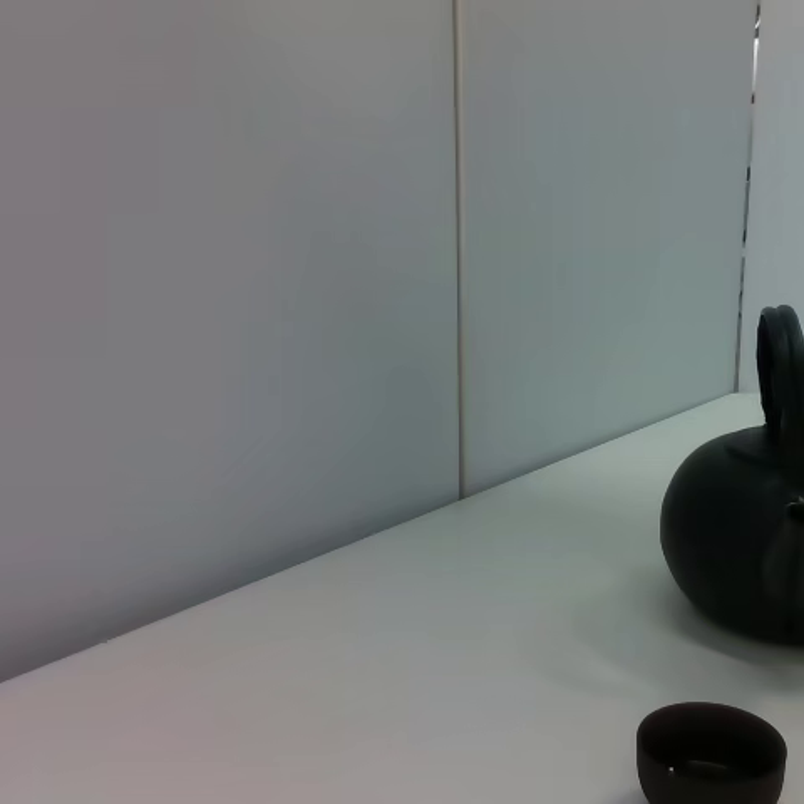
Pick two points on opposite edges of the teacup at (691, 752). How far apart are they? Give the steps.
Real size ≈ 5.1 cm
Opposite edges: (637, 752), (786, 752)
Apparent size = 786 - 637 = 149 px
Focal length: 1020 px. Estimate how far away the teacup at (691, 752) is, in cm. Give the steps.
Distance from the camera = focal length × real size / apparent size = 1020 × 5.1 / 149 = 34.9 cm
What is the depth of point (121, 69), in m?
0.463
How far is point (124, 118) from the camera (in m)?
0.468
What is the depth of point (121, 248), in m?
0.476
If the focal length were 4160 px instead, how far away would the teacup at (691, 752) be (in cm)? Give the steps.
Distance from the camera = focal length × real size / apparent size = 4160 × 5.1 / 149 = 142.4 cm
